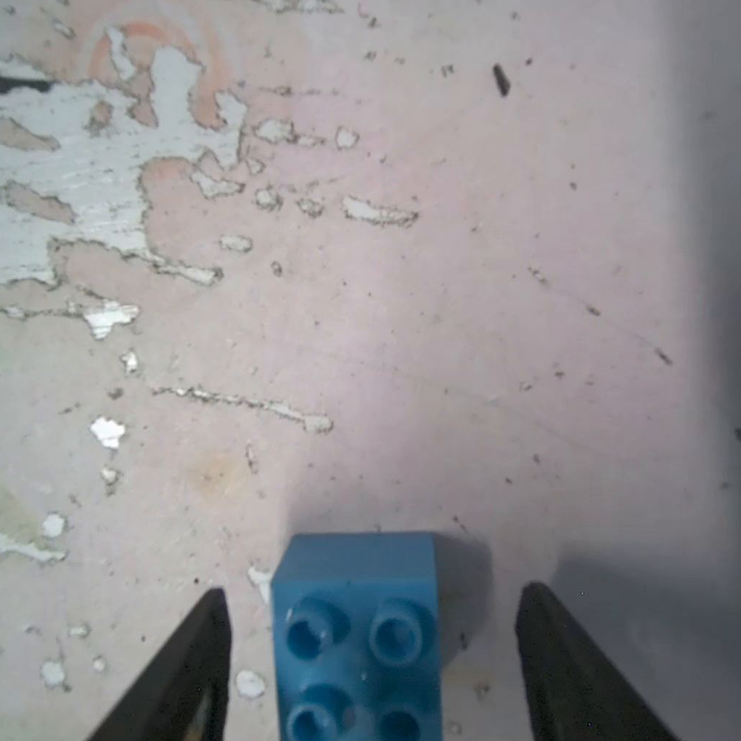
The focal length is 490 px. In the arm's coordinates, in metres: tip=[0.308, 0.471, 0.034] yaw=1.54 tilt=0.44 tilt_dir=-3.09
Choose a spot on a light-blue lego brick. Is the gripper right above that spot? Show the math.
Light-blue lego brick: pixel (358, 637)
Where the gripper would land: (367, 605)
Error right in the image ≈ -0.002 m
Error up in the image ≈ -0.003 m
Image right, in the arm's axes = (cos(yaw), sin(yaw)) = (cos(1.54), sin(1.54)) = (0.031, 1.000)
Image up, in the arm's axes = (-sin(yaw), cos(yaw)) = (-1.000, 0.031)
Move = error right · image right + error up · image up = -0.002 · (0.031, 1.000) + (-0.003) · (-1.000, 0.031) = (0.003, -0.002) m
New position = tip + move = (0.308, 0.471) + (0.003, -0.002) = (0.311, 0.469) m
Length of the move = √(0.003² + (-0.002)²) = 0.004 m
Lined up (within 0.02 m)? 0.004 < 0.02, so yes
